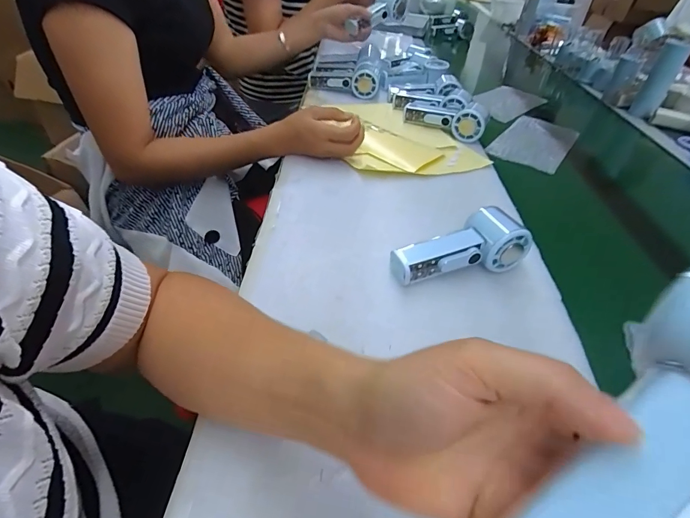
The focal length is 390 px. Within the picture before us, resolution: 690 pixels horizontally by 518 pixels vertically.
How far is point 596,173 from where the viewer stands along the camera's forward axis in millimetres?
1153

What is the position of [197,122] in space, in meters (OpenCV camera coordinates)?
(-0.253, -0.234, 0.667)

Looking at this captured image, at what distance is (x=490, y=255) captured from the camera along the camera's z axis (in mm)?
429

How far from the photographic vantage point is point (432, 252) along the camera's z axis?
42.1 cm

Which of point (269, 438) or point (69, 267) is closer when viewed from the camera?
point (69, 267)

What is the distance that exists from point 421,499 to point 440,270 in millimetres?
285

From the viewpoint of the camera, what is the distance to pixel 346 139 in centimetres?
58.8

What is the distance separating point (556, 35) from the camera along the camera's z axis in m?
1.401

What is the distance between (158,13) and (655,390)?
2.044ft

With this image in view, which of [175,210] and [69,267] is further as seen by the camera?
[175,210]

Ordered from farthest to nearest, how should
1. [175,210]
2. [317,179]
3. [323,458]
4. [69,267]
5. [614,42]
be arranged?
1. [614,42]
2. [175,210]
3. [317,179]
4. [323,458]
5. [69,267]

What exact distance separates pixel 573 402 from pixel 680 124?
3.655 feet

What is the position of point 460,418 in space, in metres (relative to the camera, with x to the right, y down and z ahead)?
(0.044, 0.061, 0.147)

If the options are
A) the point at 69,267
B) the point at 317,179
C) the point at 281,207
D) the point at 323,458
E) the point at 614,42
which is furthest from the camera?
the point at 614,42

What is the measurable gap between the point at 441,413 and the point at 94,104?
59.3cm

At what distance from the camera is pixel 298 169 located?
59.4 cm

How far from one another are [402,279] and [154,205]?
0.466m

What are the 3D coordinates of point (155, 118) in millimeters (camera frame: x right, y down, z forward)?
(-304, -225, 621)

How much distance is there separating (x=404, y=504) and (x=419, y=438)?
0.137 feet

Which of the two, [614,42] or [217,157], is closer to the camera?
[217,157]

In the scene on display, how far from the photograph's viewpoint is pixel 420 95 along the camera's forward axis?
0.836m

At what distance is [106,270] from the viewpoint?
24.0 centimetres

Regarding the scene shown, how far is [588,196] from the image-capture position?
804 mm
